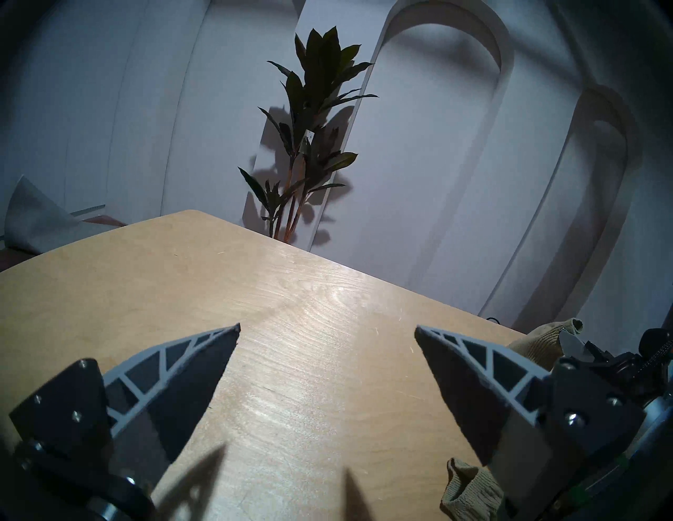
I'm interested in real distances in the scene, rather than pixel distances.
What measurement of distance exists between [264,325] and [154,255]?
19.1 cm

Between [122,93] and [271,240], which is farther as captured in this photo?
[122,93]

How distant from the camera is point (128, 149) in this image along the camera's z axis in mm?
1643

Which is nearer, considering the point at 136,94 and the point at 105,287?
the point at 105,287

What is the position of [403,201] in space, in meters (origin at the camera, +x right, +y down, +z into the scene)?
(0.491, -0.398, 1.744)

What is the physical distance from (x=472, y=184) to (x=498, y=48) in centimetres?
95.8

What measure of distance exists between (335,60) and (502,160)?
3.640 feet

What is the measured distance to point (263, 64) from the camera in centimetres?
153.6

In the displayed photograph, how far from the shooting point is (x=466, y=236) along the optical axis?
5.214ft

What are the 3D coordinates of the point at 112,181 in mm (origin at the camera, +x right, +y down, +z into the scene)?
(-1715, -604, 1737)

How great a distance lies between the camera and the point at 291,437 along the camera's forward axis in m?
0.179

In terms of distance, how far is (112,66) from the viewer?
4.245 ft

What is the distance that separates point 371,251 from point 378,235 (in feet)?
0.420

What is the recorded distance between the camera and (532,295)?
1.830 metres

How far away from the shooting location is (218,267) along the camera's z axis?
36.0cm

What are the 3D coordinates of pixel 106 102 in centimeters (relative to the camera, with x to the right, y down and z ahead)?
(-158.9, -110.0, 141.1)

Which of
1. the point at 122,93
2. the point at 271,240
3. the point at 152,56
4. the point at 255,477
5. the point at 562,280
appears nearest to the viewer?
the point at 255,477

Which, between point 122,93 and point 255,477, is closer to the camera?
point 255,477

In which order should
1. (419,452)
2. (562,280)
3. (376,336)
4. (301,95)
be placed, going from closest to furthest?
1. (419,452)
2. (376,336)
3. (301,95)
4. (562,280)

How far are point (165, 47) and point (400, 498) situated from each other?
2.332m

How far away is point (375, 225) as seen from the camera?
182.1 centimetres

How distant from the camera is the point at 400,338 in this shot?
0.348 metres

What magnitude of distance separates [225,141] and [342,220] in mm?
1010
